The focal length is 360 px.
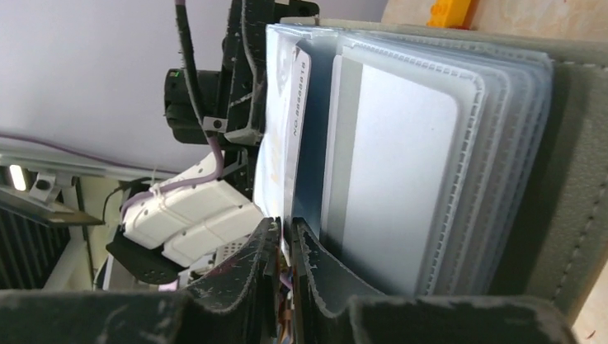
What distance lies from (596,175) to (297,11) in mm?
209

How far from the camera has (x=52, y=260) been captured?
12.710ft

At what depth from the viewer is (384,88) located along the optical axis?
10.7cm

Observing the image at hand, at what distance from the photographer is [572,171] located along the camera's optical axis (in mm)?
87

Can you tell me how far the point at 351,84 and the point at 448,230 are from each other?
5.9cm

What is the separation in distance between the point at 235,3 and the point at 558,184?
0.758 ft

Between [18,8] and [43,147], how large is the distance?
274mm

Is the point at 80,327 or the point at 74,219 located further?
the point at 74,219

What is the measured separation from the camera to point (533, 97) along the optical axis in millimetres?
82

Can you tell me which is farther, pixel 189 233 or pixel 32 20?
pixel 32 20

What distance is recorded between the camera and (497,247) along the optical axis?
0.094 metres

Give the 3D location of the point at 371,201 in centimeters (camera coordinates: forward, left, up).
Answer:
(11.5, -2.2, -1.0)

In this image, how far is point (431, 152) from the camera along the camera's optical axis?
3.64 inches

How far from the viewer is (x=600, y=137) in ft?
0.271

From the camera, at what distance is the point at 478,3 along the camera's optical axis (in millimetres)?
343

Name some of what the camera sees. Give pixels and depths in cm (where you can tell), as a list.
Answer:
- holder (595, 159): 8.3 cm
- numbered card (298, 101)

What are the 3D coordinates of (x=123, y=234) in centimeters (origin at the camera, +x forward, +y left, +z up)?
(44.9, 23.3, -8.1)

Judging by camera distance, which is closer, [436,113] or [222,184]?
[436,113]
